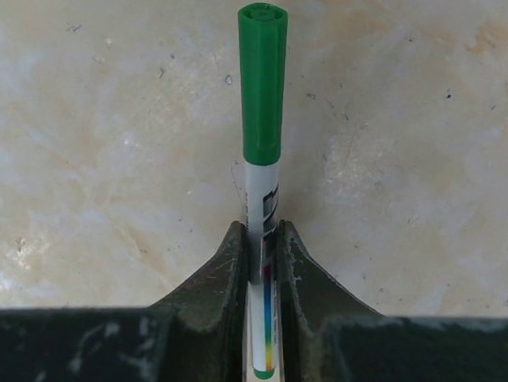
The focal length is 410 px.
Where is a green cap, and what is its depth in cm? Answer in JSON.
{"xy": [262, 17], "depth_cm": 9.2}
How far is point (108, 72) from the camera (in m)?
0.138
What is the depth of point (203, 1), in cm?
13.2
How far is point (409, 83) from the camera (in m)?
0.140
